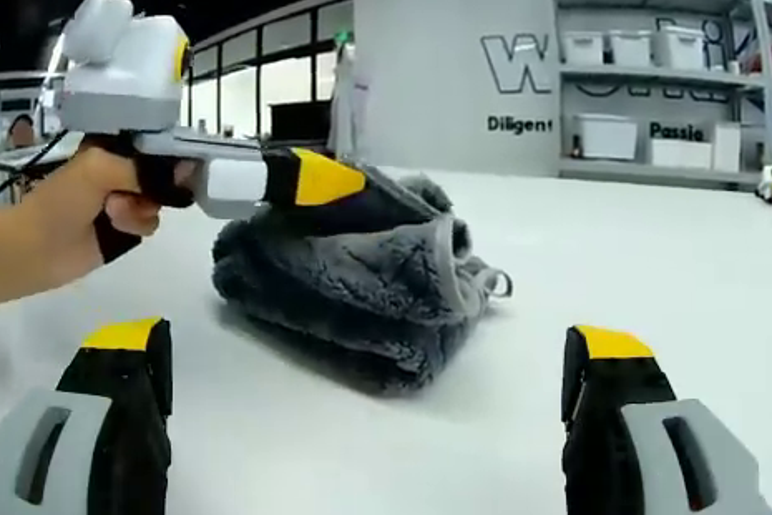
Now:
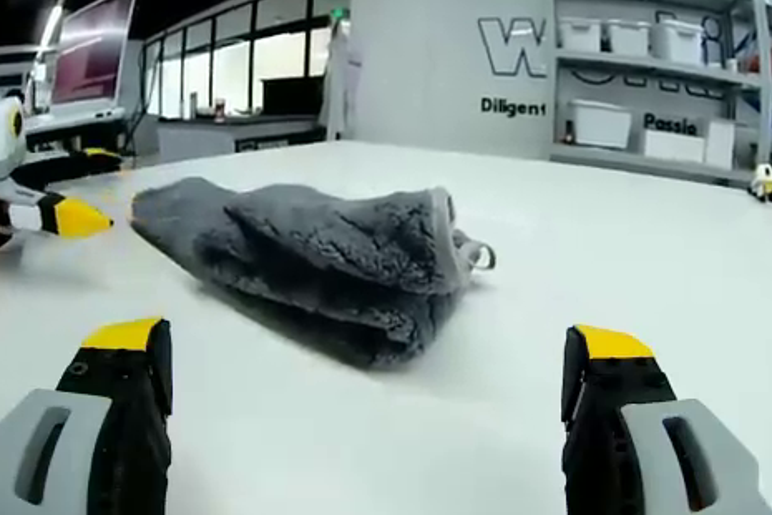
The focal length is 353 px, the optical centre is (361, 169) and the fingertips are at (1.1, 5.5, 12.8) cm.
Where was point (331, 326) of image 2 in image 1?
[345, 355]
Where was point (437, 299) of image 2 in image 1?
[448, 330]
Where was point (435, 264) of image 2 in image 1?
[441, 299]
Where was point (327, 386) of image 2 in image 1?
[338, 412]
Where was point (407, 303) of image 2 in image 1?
[417, 334]
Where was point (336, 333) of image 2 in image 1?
[349, 362]
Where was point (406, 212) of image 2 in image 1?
[409, 248]
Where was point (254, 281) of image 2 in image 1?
[272, 311]
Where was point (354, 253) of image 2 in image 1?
[362, 290]
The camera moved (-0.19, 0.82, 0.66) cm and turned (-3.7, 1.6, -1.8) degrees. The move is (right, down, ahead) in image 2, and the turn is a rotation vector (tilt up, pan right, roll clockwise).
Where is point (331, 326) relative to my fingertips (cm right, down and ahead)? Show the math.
In image 1: (345, 355)
Lens distortion: too large to triangulate
Depth ≈ 19.1 cm
Right of the camera ≈ -1.8 cm
Down from the camera ≈ 9.1 cm
Offset = (right, down, depth) - fingertips = (-1.8, 9.1, 19.1) - (1.1, 5.5, 12.8) = (-2.9, 3.6, 6.3) cm
Between the fingers? no
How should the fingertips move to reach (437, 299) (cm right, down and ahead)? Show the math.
In image 1: (448, 330)
Lens distortion: too large to triangulate
Depth ≈ 18.4 cm
Right of the camera ≈ 4.2 cm
Down from the camera ≈ 7.2 cm
Offset = (right, down, depth) - fingertips = (4.2, 7.2, 18.4) - (1.1, 5.5, 12.8) = (3.1, 1.7, 5.6) cm
Between the fingers? no
